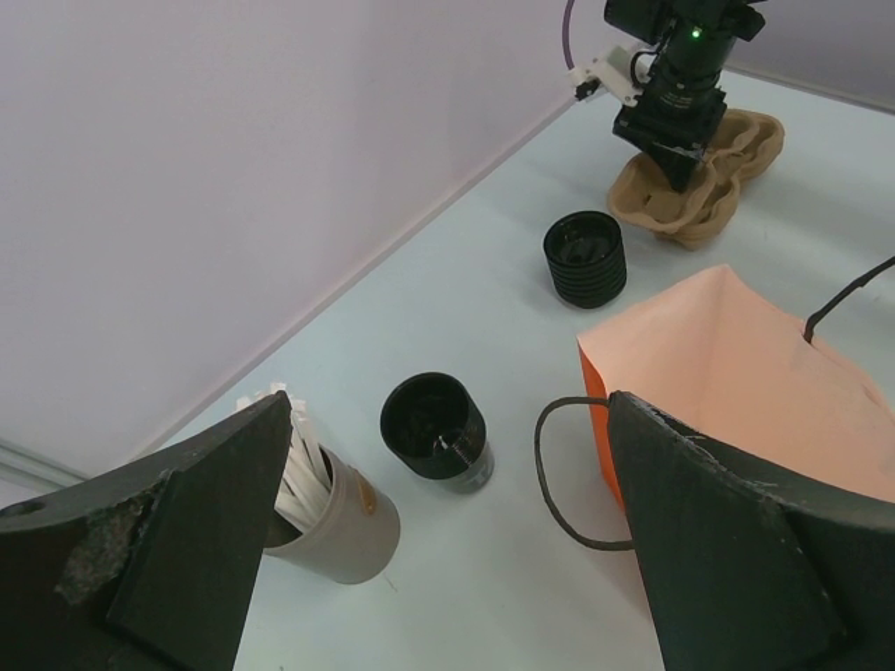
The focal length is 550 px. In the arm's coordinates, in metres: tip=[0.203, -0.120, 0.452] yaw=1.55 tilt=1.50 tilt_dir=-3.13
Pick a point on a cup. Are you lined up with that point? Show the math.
Cup: at (430, 422)
Spot straight below the gripper: (599, 625)
Offset right in the picture ≈ -0.137 m
Offset up in the picture ≈ 0.184 m
Picture right, in the arm's axes = (cos(yaw), sin(yaw)) = (cos(1.55), sin(1.55)) = (0.021, 1.000)
Picture up, in the arm's axes = (-sin(yaw), cos(yaw)) = (-1.000, 0.021)
Move = offset right · picture right + offset up · picture up = -0.137 · (0.021, 1.000) + 0.184 · (-1.000, 0.021) = (-0.187, -0.133) m
Target = tip + move = (0.203, -0.120) + (-0.187, -0.133) = (0.016, -0.253) m
Distance to move = √((-0.187)² + (-0.133)²) = 0.229 m
Lined up (within 0.02 m)? 0.229 ≥ 0.02, so no
